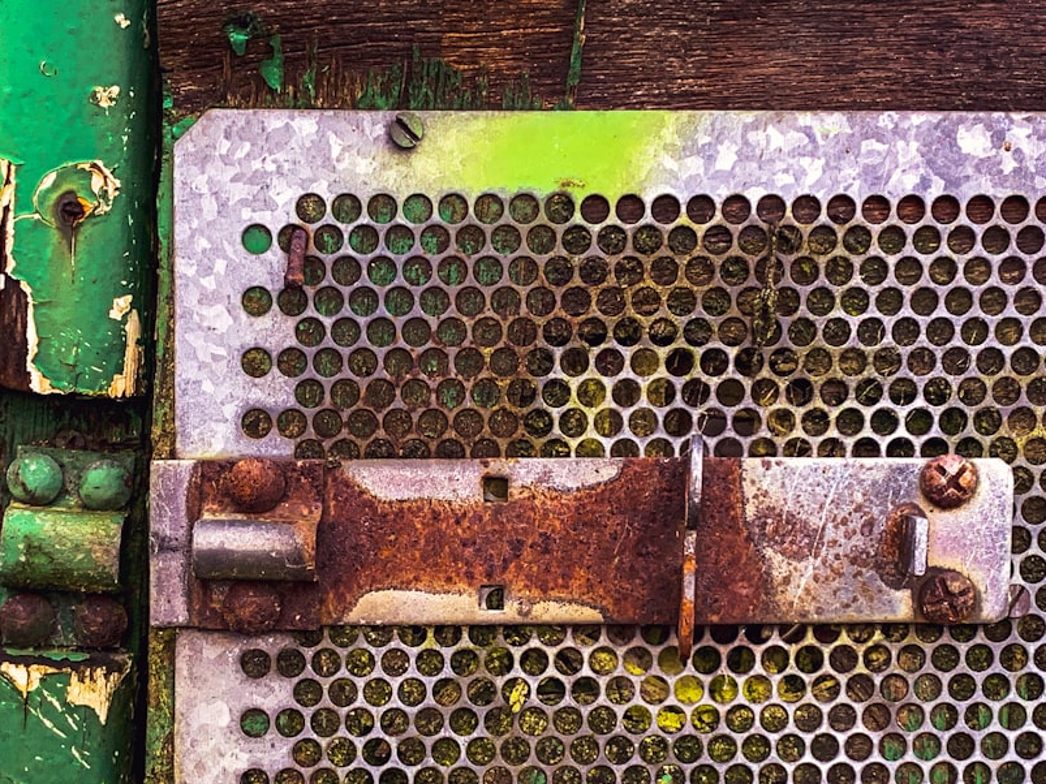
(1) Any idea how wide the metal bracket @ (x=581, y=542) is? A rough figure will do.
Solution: 3 centimetres
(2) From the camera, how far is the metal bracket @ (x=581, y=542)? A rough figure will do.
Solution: 24 centimetres
